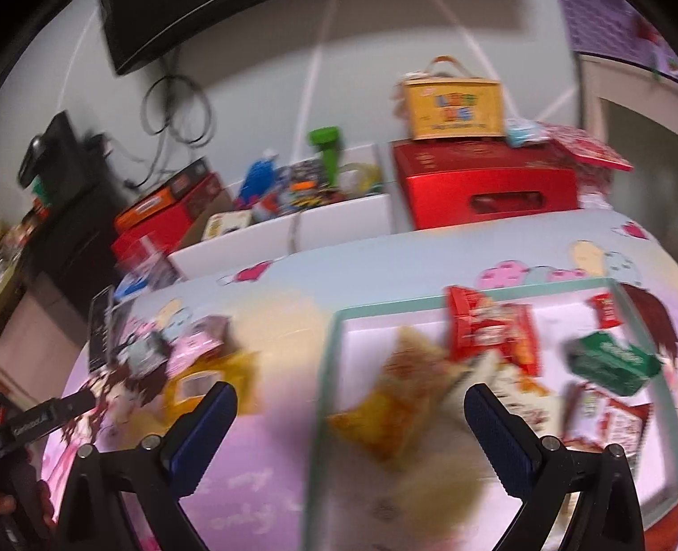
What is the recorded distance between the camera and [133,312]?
0.423 metres

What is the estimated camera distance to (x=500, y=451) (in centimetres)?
6.4

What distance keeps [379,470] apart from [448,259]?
0.771 ft

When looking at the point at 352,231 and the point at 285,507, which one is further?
the point at 352,231

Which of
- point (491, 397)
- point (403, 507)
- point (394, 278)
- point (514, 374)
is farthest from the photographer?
point (394, 278)

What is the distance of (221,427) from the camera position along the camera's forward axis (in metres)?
0.085

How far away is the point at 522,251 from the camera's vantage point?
10.76 inches

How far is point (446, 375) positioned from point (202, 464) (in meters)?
0.155

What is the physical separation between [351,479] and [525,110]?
2.631 ft

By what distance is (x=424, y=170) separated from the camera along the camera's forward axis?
1.313 feet

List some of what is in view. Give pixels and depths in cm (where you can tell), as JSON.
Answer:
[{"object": "orange-yellow bag", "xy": [395, 401], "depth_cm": 15.8}, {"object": "green-edged white tray", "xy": [330, 354], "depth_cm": 22.0}, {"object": "red packet", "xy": [490, 327], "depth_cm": 17.0}, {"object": "yellow carton", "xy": [453, 105], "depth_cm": 43.9}, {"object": "green biscuit box", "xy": [611, 361]}]

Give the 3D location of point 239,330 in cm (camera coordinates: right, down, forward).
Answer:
(-11.6, 6.2, 30.0)

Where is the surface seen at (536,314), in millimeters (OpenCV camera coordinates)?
(185, 32, 207)

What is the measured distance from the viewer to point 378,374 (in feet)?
0.706

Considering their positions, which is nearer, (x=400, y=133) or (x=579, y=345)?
(x=579, y=345)

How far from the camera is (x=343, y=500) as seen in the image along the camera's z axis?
0.466 ft

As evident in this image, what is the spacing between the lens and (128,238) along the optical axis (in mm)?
562

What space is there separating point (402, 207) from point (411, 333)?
38.2 cm
